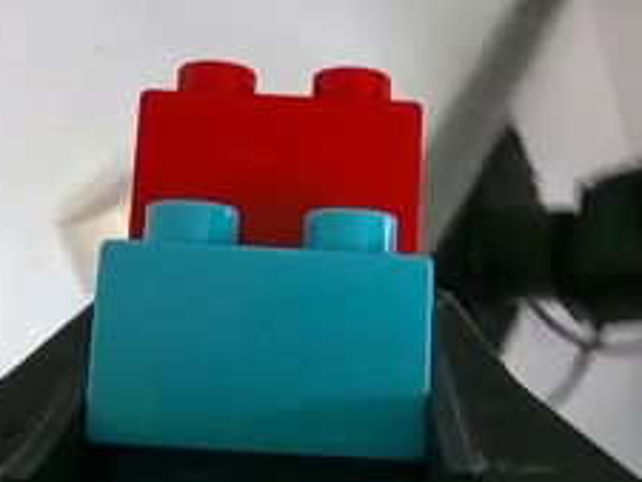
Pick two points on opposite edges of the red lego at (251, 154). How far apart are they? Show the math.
True span ≈ 3.1 cm
Opposite edges: (139, 150), (421, 162)
Span in pixels = sqrt((421 - 139)^2 + (162 - 150)^2) = 282 px
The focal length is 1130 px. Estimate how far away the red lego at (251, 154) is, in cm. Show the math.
Distance from the camera = focal length * true span / span in pixels = 1130 * 3.1 / 282 = 12.4 cm
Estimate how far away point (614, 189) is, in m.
0.665
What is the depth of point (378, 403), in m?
0.104
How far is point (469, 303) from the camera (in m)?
0.705
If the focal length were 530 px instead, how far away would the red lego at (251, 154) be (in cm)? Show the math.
Distance from the camera = focal length * true span / span in pixels = 530 * 3.1 / 282 = 5.8 cm
